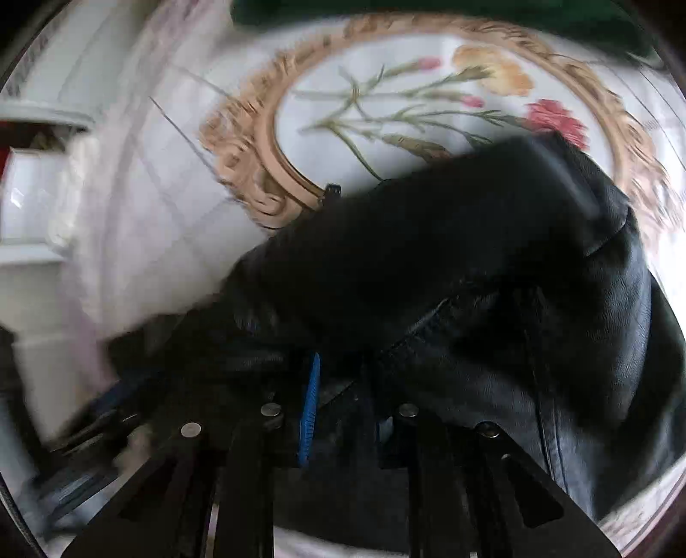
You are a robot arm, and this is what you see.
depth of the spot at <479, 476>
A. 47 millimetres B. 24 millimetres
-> A
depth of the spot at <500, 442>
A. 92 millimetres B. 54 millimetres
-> B
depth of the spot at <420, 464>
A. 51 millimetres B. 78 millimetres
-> A
